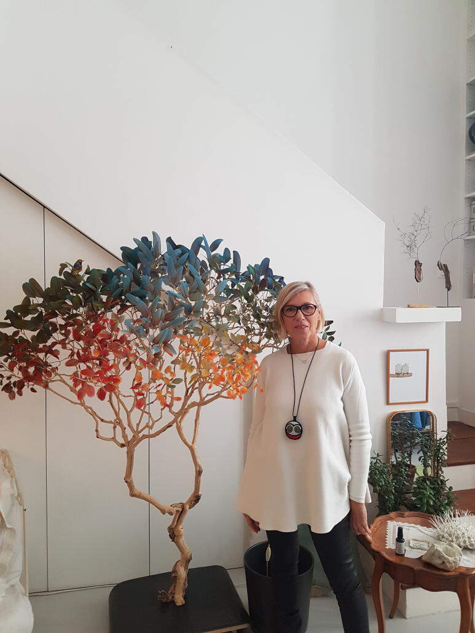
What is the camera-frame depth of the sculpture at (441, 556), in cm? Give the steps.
Edge pixels: (421, 557), (461, 557)
True size parallel to the image plane ≈ 16.0 cm
Size in the image = 461 - 421 = 40 px
Focal length ≈ 480 px
Depth = focal length × true size / size in the image = 480 × 16.0 / 40 = 192.0 cm
